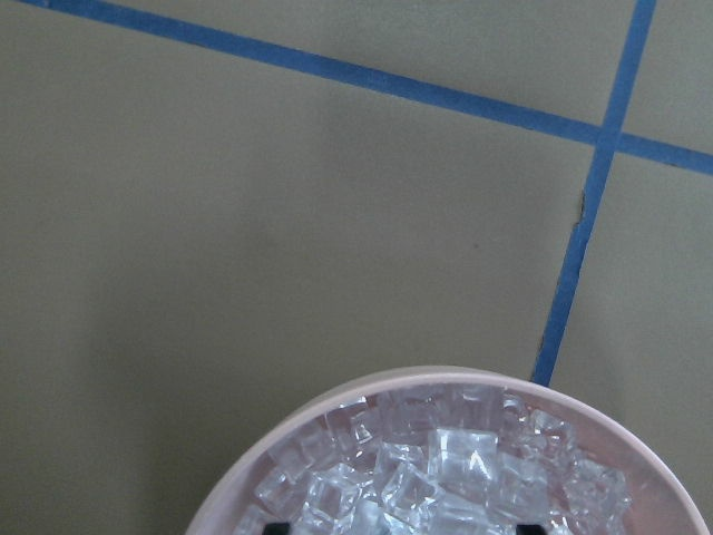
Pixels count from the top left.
The depth of point <270, 94> is 10.2 inches.
Point <587, 389> sits 10.9 inches from the camera.
Point <313, 453> lies at roughly 8.9 inches from the camera.
Looking through the camera, point <570, 110> is about 10.3 inches away.
Point <189, 493> lies at roughly 10.9 inches from the camera.
